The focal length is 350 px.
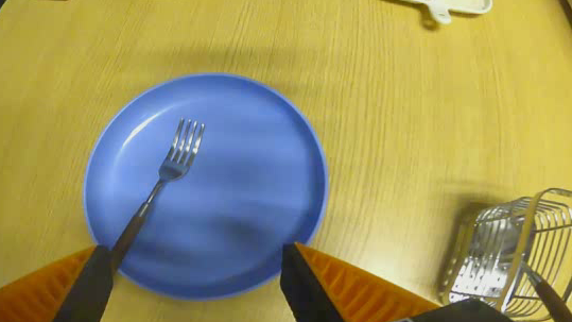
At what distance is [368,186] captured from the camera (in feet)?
0.94

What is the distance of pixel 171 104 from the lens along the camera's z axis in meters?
0.30

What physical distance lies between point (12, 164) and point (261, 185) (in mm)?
278

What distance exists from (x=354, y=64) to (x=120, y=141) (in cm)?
23.4

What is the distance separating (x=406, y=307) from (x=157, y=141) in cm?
25.6

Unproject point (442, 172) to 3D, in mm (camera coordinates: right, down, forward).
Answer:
(138, 15, 284)

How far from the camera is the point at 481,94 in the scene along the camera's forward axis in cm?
30.2

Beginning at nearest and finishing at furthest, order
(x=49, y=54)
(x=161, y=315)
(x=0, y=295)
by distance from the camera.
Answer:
(x=0, y=295) < (x=161, y=315) < (x=49, y=54)

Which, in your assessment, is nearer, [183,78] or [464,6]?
[183,78]

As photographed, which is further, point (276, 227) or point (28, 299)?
point (276, 227)

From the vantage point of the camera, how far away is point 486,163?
0.28 meters

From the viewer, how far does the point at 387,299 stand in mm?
108

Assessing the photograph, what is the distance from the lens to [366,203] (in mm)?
281

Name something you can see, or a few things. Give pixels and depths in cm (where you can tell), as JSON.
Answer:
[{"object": "blue plate", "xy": [242, 202], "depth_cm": 27.9}, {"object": "metal fork", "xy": [169, 171], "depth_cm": 28.2}, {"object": "wire cutlery holder", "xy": [519, 250]}, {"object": "dark handle", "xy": [557, 310]}]

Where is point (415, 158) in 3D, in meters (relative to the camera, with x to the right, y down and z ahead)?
(0.114, 0.001, 0.289)

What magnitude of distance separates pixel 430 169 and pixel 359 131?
0.07 meters

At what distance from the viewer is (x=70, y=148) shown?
0.990ft

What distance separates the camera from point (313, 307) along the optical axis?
111 millimetres
